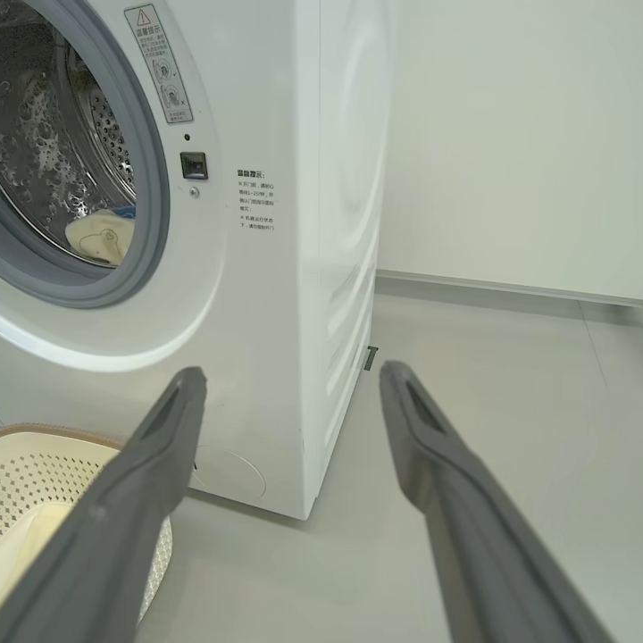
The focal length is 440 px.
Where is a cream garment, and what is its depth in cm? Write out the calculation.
Location: (99, 233)
Endpoints: (92, 258), (105, 209)
Span in pixels = √((105 - 92)² + (258 - 209)²) = 51 px
True span ≈ 6.6 cm
Distance = focal length × true span / span in pixels = 440 × 6.6 / 51 = 56.9 cm
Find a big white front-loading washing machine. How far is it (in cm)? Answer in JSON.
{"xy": [122, 287], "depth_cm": 45.9}
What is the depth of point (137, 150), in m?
0.363
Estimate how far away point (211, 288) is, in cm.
40.2
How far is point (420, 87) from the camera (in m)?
0.753
